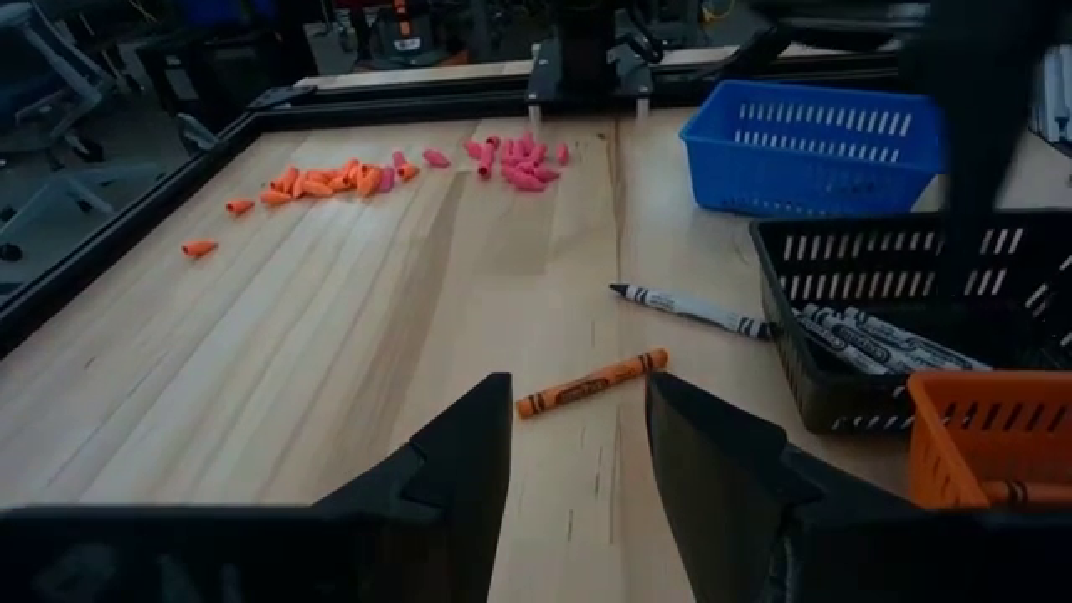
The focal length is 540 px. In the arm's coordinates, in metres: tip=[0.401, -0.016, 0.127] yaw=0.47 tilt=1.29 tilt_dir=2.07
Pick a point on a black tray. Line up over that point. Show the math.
Black tray: pixel (905, 319)
Spot straight below the gripper: below the picture
Offset right in the picture ~ 0.175 m
Offset up in the picture ~ 0.152 m
Picture right, in the arm's axes = (cos(yaw), sin(yaw)) = (cos(0.47), sin(0.47)) = (0.892, 0.453)
Picture up, in the arm's axes = (-sin(yaw), cos(yaw)) = (-0.453, 0.892)
Move = offset right * picture right + offset up * picture up = 0.175 * (0.892, 0.453) + 0.152 * (-0.453, 0.892) = (0.087, 0.215) m
Target = tip + move = (0.401, -0.016) + (0.087, 0.215) = (0.488, 0.199) m
Length of the move = sqrt(0.087**2 + 0.215**2) = 0.232 m
Lined up to begin with (within 0.02 m)? 0.232 >= 0.02, so no
